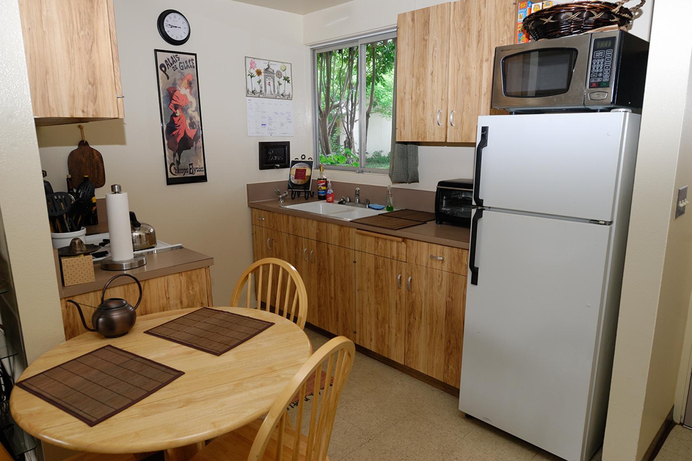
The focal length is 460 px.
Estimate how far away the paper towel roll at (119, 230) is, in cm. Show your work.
Edges: (116, 193), (122, 261)
Real size ≈ 29.8 cm
Apparent size = √((122 − 116)² + (261 − 193)²) = 68 px
Distance from the camera = focal length × real size ÷ apparent size = 460 × 29.8 ÷ 68 = 201.6 cm
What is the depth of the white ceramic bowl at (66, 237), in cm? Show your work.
Edges: (51, 240), (85, 234)
Real size ≈ 15.8 cm
Apparent size = √((85 − 51)² + (240 − 234)²) = 35 px
Distance from the camera = focal length × real size ÷ apparent size = 460 × 15.8 ÷ 35 = 207.7 cm
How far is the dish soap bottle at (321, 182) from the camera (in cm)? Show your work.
Edges: (322, 164), (322, 200)
Real size ≈ 30.2 cm
Apparent size = 200 − 164 = 36 px
Distance from the camera = focal length × real size ÷ apparent size = 460 × 30.2 ÷ 36 = 385.9 cm
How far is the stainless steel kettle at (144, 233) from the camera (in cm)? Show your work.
Edges: (131, 211), (136, 251)
Real size ≈ 20.0 cm
Apparent size = √((136 − 131)² + (251 − 211)²) = 40 px
Distance from the camera = focal length × real size ÷ apparent size = 460 × 20.0 ÷ 40 = 230.0 cm
